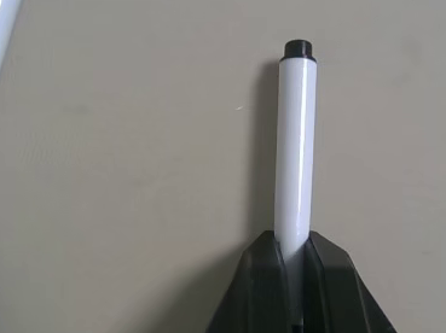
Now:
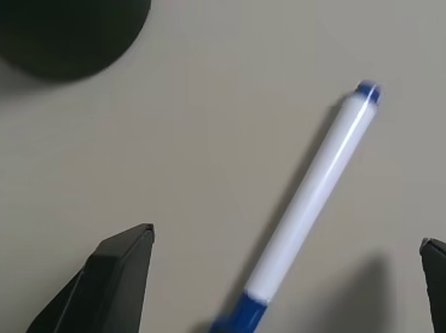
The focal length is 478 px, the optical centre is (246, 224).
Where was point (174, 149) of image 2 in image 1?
out of view
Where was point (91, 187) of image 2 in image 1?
out of view
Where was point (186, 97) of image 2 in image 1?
out of view
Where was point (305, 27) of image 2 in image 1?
out of view
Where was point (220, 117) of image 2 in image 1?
out of view
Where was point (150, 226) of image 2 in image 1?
out of view
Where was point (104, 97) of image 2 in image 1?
out of view
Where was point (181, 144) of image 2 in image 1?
out of view
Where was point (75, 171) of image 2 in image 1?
out of view
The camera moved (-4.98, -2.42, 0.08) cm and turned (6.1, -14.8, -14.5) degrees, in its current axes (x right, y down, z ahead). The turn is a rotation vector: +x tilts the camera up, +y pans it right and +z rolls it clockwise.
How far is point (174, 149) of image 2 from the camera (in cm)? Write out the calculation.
Match in image 1: out of view, so can't triangulate
Depth ≈ 16.9 cm
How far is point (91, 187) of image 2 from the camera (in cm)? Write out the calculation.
Match in image 1: out of view, so can't triangulate
Depth ≈ 17.2 cm
